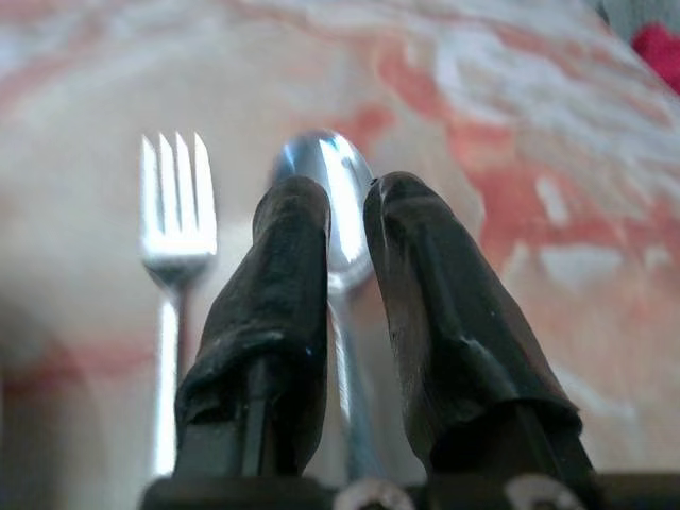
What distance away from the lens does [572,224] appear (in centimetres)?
18.1

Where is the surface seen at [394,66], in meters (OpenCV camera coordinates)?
(0.033, -0.105, 0.244)

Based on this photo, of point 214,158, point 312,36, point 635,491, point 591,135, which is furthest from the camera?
point 312,36

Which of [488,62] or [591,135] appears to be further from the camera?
[488,62]

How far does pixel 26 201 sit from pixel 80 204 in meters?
0.02

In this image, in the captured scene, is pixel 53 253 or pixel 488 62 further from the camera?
pixel 488 62

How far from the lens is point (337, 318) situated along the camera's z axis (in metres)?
0.13

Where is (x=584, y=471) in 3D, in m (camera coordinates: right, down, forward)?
(0.038, 0.035, 0.065)

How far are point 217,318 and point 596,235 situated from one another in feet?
0.56

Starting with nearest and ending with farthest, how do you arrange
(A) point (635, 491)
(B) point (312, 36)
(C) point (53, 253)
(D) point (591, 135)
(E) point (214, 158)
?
(A) point (635, 491) → (C) point (53, 253) → (E) point (214, 158) → (D) point (591, 135) → (B) point (312, 36)

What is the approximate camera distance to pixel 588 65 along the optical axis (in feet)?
0.88

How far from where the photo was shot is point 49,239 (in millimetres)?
147

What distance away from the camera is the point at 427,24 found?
28.0cm

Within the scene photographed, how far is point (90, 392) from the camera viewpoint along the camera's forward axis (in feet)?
0.39

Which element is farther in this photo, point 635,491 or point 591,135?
point 591,135

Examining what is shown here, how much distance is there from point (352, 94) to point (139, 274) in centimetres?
14.2

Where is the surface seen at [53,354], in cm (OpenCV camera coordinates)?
(-8.3, 3.1, 12.4)

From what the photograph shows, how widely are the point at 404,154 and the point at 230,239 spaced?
0.302ft

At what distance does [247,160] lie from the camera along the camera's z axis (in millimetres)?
179

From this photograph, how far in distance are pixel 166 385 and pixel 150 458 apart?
0.75 inches

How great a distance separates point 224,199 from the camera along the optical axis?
0.16 metres

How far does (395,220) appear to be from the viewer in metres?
0.08

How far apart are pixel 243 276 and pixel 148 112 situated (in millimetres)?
161
